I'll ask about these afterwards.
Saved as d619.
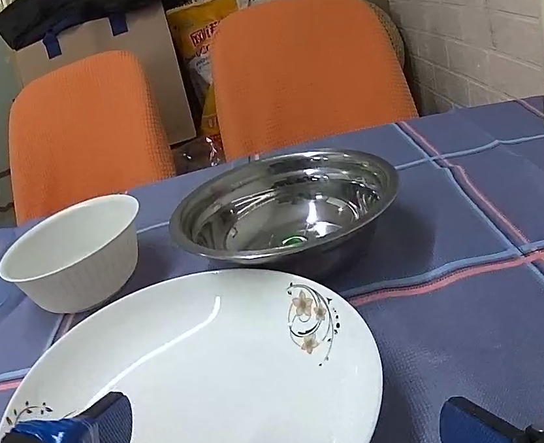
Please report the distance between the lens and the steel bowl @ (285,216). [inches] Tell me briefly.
Looks like 12.9 inches.
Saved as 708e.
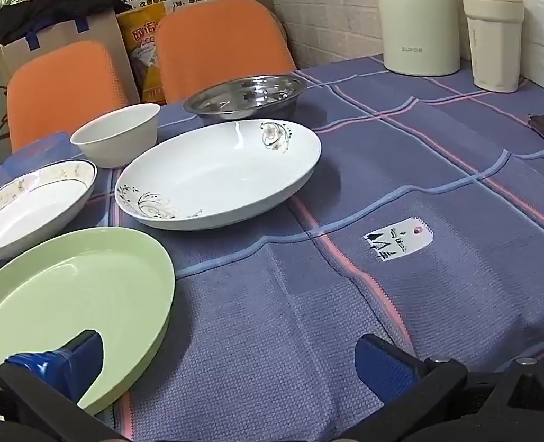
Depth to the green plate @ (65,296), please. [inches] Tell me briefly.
Depth: 9.8 inches.
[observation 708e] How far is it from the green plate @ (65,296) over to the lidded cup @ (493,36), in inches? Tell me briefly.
Roughly 21.8 inches in a straight line.
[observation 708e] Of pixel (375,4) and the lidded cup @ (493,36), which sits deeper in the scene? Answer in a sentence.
It's pixel (375,4).
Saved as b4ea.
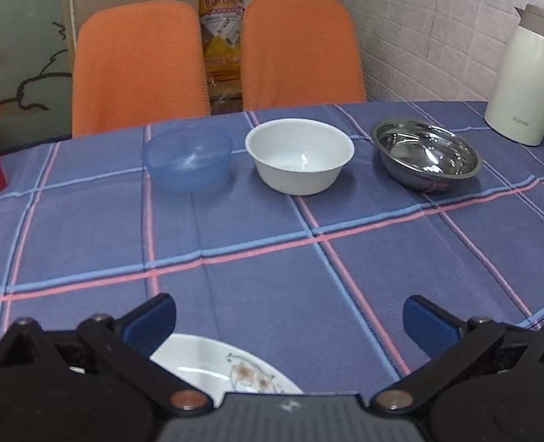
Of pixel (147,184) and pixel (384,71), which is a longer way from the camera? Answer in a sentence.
That's pixel (384,71).
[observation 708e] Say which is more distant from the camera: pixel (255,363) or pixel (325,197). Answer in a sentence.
Pixel (325,197) sits farther back.
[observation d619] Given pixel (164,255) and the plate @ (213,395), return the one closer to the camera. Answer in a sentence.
The plate @ (213,395) is in front.
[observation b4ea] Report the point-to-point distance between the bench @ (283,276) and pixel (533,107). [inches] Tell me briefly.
roughly 20.9 inches
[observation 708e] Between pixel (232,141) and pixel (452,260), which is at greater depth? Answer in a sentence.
The farther one is pixel (232,141).
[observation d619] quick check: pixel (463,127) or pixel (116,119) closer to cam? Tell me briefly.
Pixel (463,127).
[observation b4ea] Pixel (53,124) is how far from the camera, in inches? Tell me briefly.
Depth: 49.5 inches.
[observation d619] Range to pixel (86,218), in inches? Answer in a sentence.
The camera is 14.7 inches from pixel (86,218).
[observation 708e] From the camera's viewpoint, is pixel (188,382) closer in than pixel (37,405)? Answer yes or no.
No.
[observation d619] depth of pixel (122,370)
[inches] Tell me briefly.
About 9.4 inches.
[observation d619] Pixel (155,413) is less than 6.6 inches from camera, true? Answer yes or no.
No.
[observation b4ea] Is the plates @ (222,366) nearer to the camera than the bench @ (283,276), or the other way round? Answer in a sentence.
The plates are closer to the camera.
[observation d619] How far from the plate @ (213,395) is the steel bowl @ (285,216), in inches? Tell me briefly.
Roughly 5.6 inches in a straight line.
